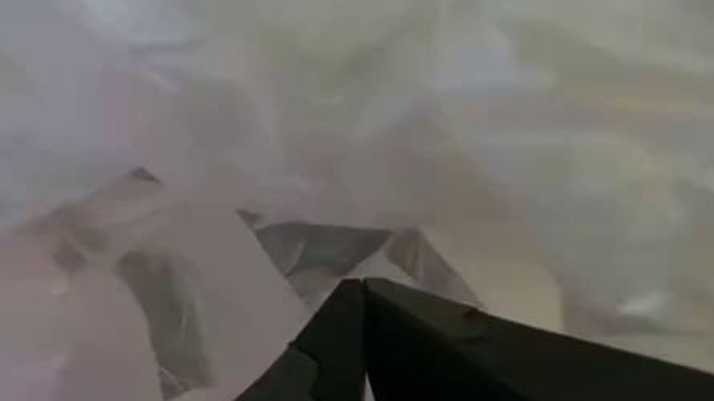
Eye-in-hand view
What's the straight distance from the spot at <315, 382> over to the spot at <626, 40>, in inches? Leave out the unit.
9.1

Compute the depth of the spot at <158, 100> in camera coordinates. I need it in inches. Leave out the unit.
7.6

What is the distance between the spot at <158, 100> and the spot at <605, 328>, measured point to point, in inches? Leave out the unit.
8.5

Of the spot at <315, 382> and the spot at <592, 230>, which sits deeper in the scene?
spot at <592, 230>

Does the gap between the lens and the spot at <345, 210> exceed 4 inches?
Yes

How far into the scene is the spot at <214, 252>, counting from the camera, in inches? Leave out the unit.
8.0

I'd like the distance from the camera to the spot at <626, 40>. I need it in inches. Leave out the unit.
9.3

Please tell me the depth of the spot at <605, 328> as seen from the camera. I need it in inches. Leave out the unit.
9.5

